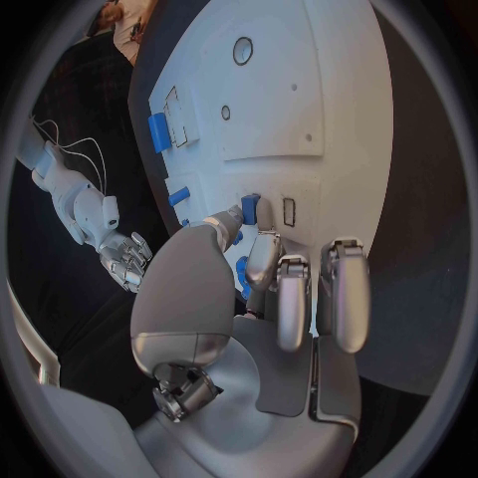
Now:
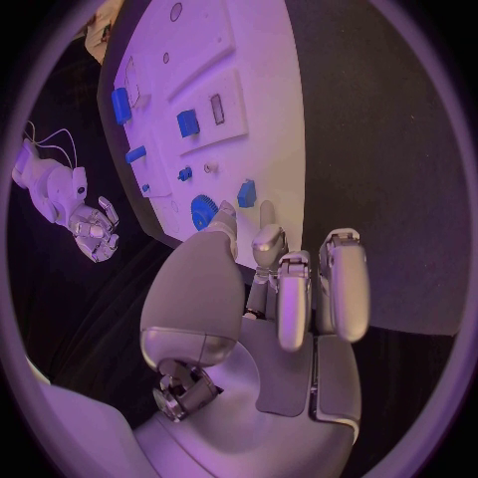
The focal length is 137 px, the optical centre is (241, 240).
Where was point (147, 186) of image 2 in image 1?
[187, 221]
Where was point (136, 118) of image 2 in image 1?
[178, 152]
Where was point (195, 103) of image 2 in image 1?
[263, 189]
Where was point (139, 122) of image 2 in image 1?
[182, 159]
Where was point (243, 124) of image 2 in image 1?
[313, 239]
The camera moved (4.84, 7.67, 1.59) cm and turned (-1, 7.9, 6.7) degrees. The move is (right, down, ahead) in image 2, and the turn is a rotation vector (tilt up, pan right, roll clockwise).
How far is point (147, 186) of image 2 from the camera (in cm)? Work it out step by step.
Match in image 1: (187, 221)
Lens distortion: too large to triangulate
Depth ≈ 26.0 cm
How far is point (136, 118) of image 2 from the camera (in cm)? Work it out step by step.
Match in image 1: (178, 152)
Lens distortion: too large to triangulate
Depth ≈ 18.3 cm
